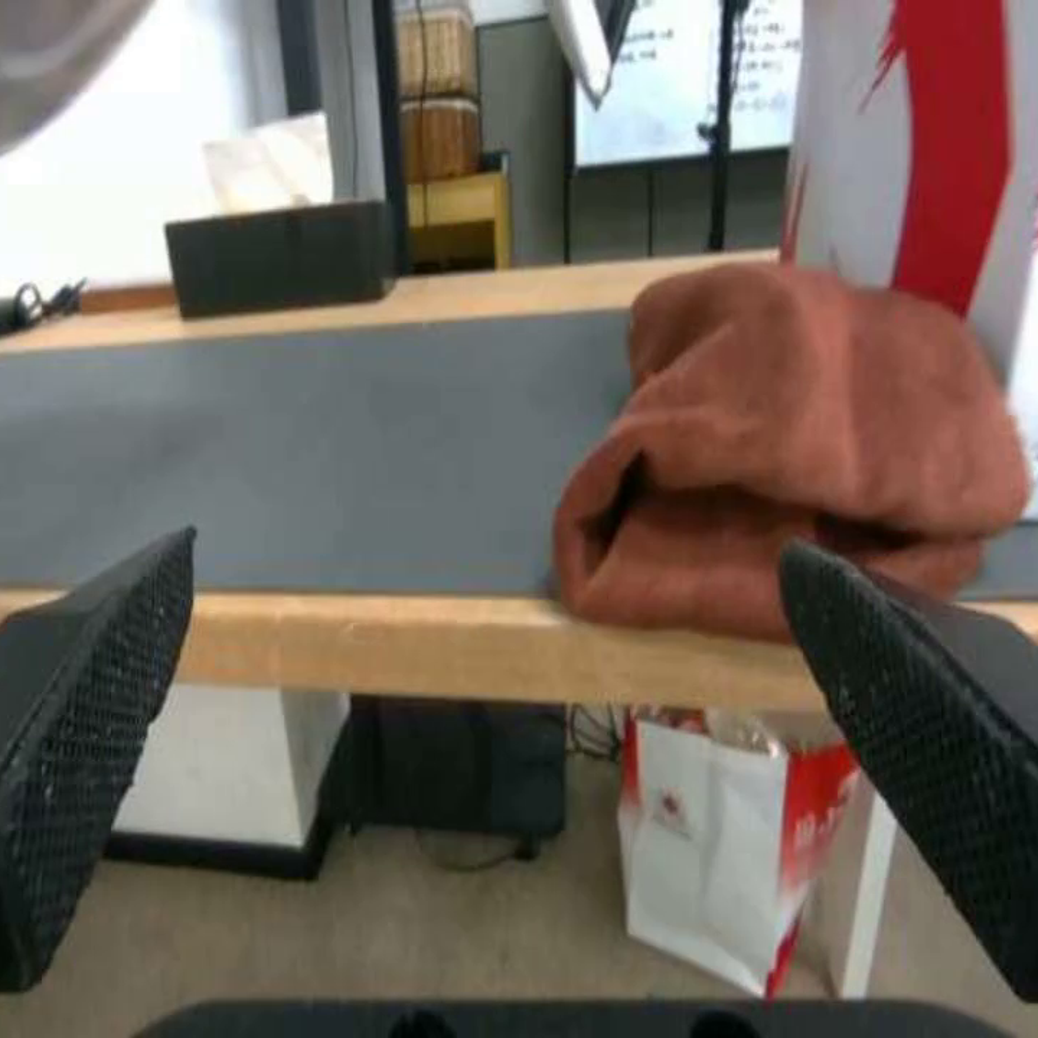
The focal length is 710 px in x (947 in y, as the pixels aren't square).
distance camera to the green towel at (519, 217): Can't see any green towel
